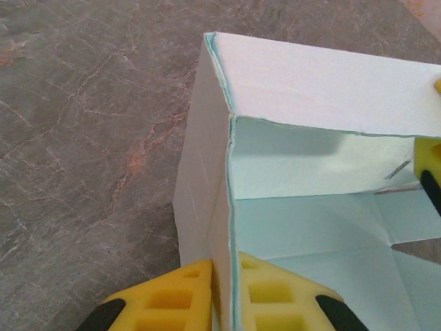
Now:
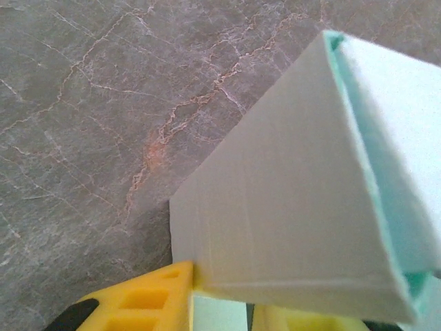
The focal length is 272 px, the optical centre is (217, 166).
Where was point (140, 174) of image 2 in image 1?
[124, 179]
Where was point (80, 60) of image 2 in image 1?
[76, 92]
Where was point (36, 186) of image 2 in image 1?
[40, 190]
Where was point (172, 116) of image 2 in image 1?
[151, 132]
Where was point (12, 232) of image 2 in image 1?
[20, 224]
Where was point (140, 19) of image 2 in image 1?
[125, 57]
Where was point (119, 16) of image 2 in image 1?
[107, 56]
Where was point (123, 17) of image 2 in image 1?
[111, 57]
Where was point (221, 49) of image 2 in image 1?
[195, 76]
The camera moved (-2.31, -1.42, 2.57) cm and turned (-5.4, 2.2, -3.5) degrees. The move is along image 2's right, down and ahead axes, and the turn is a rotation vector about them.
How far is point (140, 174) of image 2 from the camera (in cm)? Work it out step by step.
In image 1: (124, 179)
Lens distortion: small
Corrected for the turn = (124, 179) rotated by (5.4, -2.2, 3.5) degrees = (112, 147)
Disparity in x = 112 - 140 = -28 px
Pixels from centre = 112 - 217 = -105 px
Depth = (focal length · move right - pixels from centre · move ahead) / disparity = (272 · (-2.31) - (-105) · 2.57) / (-28) = (-628.32 - (-269.85)) / (-28) = -358.47 / (-28) = 12.8 cm
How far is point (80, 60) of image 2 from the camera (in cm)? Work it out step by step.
In image 1: (76, 92)
Lens distortion: small
Corrected for the turn = (76, 92) rotated by (5.4, -2.2, 3.5) degrees = (63, 52)
Disparity in x = 63 - 80 = -17 px
Pixels from centre = 63 - 217 = -154 px
Depth = (focal length · move right - pixels from centre · move ahead) / disparity = (272 · (-2.31) - (-154) · 2.57) / (-17) = (-628.32 - (-395.78)) / (-17) = -232.54 / (-17) = 13.7 cm
